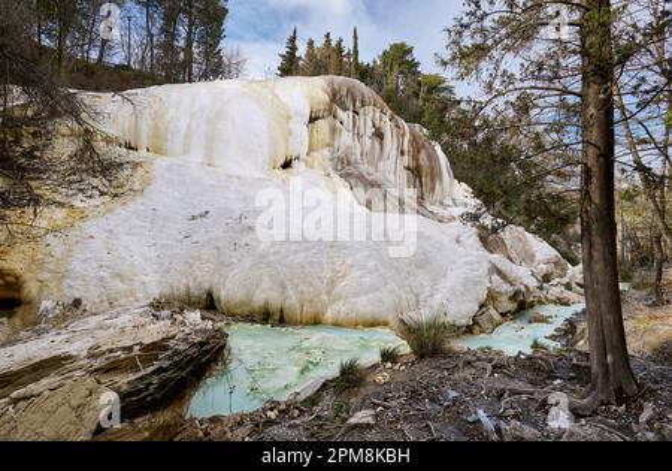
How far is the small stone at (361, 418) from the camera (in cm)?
312.0
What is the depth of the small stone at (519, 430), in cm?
284.1
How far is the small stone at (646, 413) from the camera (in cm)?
296.6
